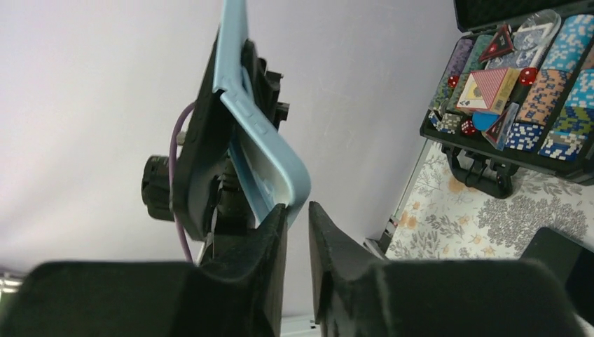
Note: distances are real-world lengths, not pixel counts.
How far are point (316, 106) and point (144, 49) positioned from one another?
383 mm

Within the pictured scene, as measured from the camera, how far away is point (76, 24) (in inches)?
22.90

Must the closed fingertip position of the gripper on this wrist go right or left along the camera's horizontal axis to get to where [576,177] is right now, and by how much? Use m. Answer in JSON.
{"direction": "right", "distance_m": 0.316}

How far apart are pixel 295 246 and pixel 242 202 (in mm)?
499

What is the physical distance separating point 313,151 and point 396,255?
0.307 m

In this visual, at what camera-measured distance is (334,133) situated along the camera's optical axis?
73.6cm

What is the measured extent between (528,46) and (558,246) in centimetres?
27.8

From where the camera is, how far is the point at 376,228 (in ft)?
2.720

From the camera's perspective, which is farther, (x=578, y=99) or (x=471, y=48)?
(x=471, y=48)

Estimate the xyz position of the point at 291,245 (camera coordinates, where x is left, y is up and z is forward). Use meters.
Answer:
(0.023, -0.191, 0.790)

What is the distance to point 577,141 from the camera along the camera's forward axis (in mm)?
341

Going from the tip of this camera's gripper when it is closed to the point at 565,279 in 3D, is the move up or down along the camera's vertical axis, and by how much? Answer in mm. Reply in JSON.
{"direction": "down", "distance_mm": 109}

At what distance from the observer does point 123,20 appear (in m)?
0.594

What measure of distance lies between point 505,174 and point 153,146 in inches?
26.34

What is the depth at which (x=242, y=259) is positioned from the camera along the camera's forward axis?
0.262 ft

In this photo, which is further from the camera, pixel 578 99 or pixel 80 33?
pixel 80 33

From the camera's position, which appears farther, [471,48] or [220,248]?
[471,48]

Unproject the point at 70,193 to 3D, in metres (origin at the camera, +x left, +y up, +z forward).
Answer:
(0.509, -0.047, 0.664)

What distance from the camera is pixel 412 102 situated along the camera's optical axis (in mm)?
752

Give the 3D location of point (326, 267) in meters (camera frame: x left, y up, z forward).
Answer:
(-0.006, -0.023, 0.072)

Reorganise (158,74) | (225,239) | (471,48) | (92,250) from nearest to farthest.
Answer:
(225,239), (471,48), (158,74), (92,250)

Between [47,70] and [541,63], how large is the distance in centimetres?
85.4

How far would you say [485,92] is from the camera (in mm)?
464

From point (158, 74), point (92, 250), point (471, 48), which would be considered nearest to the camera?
point (471, 48)

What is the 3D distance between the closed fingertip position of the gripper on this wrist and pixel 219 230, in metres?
0.211

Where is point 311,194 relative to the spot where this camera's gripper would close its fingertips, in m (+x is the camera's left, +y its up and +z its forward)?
(-0.030, -0.039, 0.619)

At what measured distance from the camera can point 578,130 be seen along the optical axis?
1.112 ft
